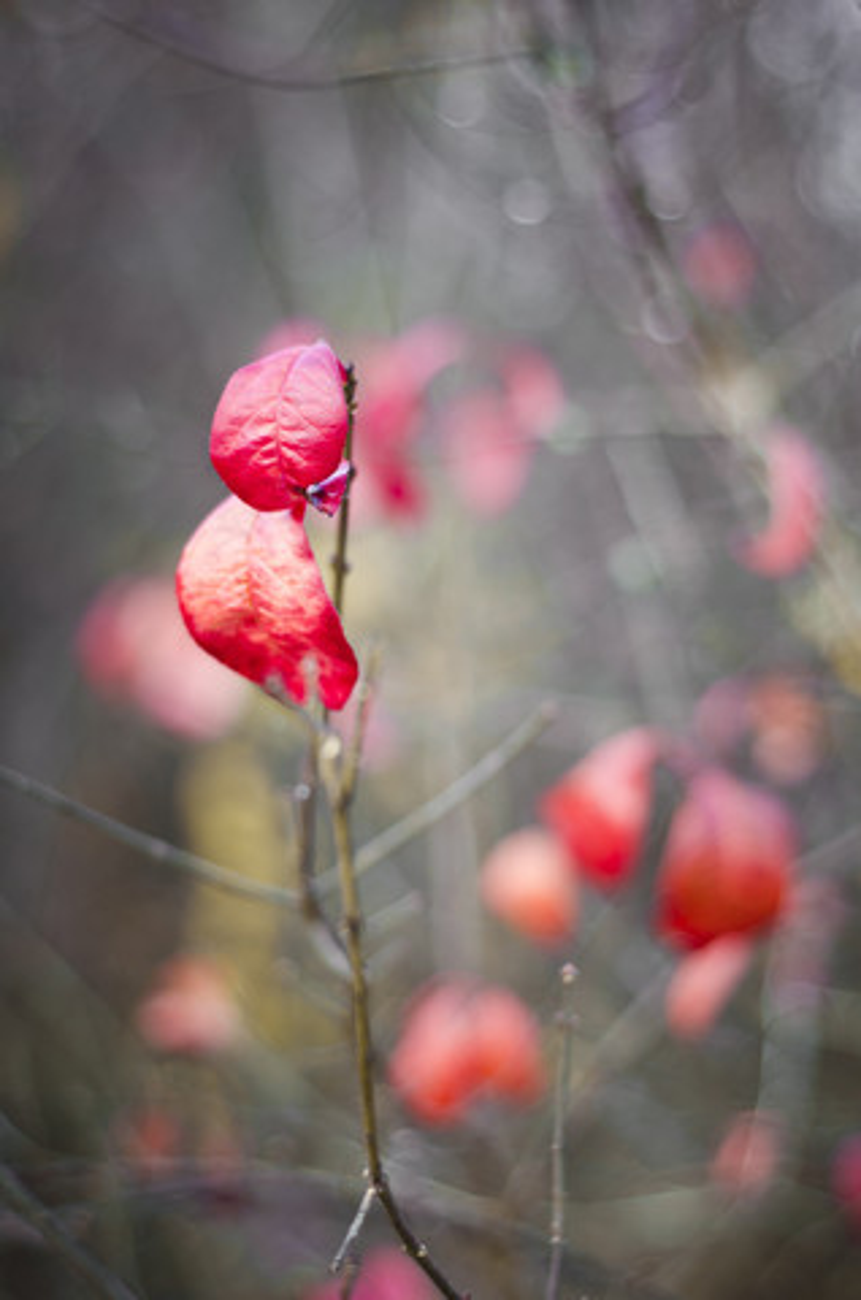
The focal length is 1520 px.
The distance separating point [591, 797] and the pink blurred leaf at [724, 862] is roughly 3.8 centimetres.
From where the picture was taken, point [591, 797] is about 37.1 centimetres away.
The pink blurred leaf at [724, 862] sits 34.9 centimetres from the camera.
